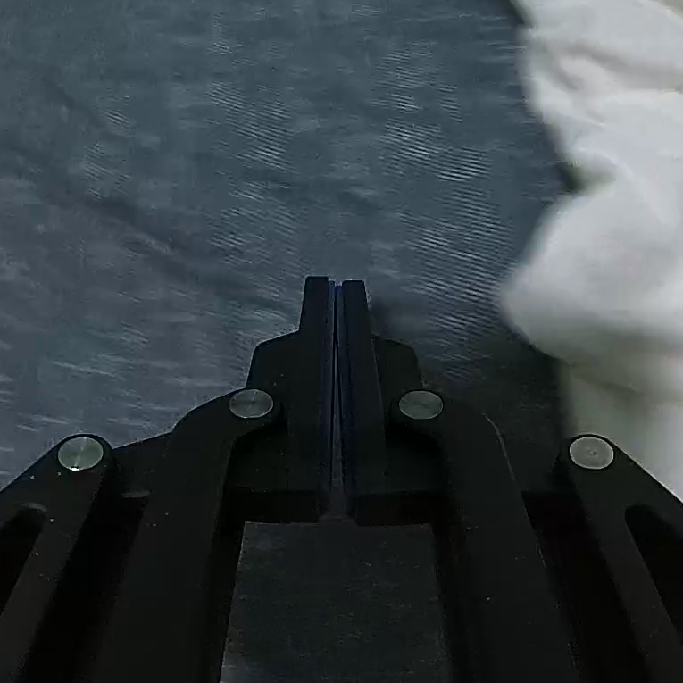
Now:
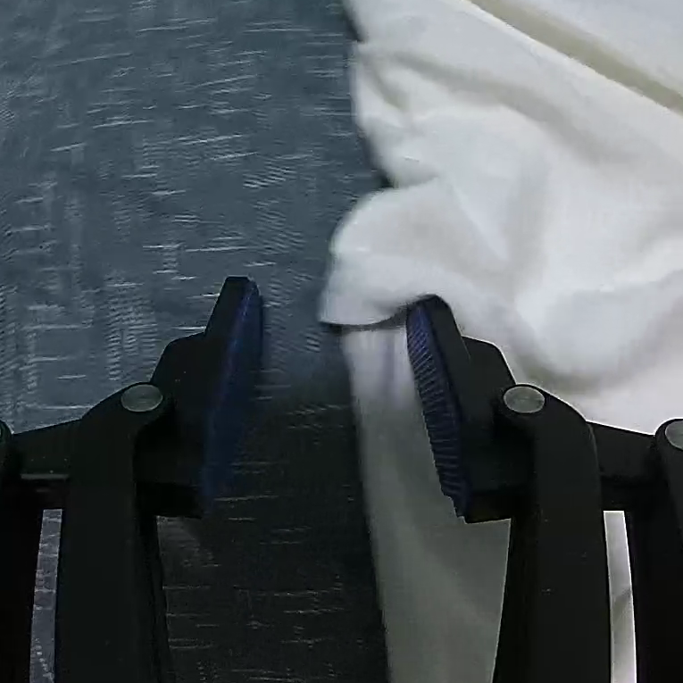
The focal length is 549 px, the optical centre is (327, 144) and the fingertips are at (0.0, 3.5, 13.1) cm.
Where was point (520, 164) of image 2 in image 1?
out of view
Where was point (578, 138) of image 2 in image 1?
out of view
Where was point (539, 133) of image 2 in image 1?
out of view
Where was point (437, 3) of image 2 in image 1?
out of view
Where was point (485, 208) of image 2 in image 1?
[661, 190]
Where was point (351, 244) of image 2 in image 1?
[557, 235]
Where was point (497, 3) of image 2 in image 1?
out of view
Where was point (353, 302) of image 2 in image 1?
[556, 293]
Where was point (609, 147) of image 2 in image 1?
out of view
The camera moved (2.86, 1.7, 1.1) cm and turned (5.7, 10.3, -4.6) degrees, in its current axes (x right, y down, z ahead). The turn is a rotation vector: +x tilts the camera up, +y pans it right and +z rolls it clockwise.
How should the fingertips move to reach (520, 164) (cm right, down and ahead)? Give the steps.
Match in image 1: out of view, so can't triangulate
Depth by eye ≈ 16.0 cm
Right of the camera ≈ 5.9 cm
Down from the camera ≈ 0.6 cm
From the fingertips = (right, down, depth) - fingertips = (5.9, 0.6, 16.0) - (0.0, 3.5, 13.1) = (5.9, -2.9, 2.9) cm
Between the fingers? no
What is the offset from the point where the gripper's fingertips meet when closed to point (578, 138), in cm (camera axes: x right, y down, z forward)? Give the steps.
Match in image 1: out of view, so can't triangulate
Depth by eye ≈ 16.6 cm
Right of the camera ≈ 8.2 cm
Down from the camera ≈ -0.2 cm
From the fingertips = (right, down, depth) - fingertips = (8.2, -0.2, 16.6) - (0.0, 3.5, 13.1) = (8.2, -3.7, 3.5) cm
Between the fingers? no
